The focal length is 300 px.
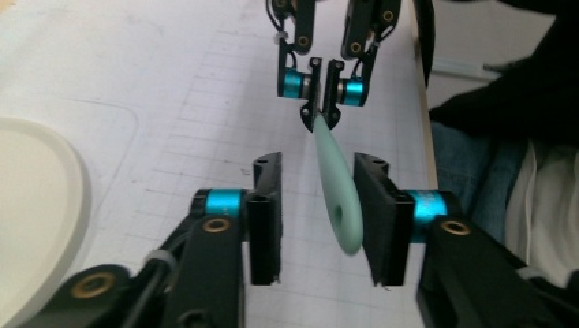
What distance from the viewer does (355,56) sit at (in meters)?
0.167

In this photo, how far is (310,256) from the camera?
228 millimetres

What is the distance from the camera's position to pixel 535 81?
0.321 m

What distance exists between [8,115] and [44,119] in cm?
3.5

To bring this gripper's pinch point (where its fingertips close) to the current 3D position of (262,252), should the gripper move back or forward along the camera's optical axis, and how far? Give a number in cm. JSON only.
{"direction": "back", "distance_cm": 3.0}

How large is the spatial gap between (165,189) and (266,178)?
18.8 centimetres

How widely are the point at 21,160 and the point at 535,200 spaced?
1.589ft

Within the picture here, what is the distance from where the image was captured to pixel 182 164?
0.263 metres

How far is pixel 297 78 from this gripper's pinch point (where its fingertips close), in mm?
72

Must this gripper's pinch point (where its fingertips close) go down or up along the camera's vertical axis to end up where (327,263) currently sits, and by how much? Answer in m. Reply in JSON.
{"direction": "down", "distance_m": 0.068}

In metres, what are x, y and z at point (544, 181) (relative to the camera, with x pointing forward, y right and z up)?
(0.311, 0.270, -0.019)

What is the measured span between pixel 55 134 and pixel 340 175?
0.927 feet

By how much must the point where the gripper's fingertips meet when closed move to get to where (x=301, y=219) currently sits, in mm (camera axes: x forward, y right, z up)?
(129, 0, -38)

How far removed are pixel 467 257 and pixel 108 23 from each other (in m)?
0.437

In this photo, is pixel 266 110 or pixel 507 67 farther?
pixel 507 67

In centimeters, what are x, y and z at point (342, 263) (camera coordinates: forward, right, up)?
(22.6, 4.0, -7.6)

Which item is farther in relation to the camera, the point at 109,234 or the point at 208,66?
the point at 208,66

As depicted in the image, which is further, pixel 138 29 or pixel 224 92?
pixel 138 29

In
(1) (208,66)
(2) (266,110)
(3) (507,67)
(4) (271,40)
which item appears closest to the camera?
(2) (266,110)

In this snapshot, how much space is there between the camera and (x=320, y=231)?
0.238 m

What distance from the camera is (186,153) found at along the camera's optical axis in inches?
10.61

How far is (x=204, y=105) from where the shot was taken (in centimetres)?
29.9

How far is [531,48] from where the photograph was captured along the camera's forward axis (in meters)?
1.392

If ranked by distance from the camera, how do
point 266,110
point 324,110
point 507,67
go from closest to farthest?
point 324,110
point 266,110
point 507,67

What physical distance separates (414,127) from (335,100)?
0.163 m

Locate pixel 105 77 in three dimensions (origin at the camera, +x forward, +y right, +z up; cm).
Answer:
(31.4, -19.6, 9.2)

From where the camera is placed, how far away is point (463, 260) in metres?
0.060
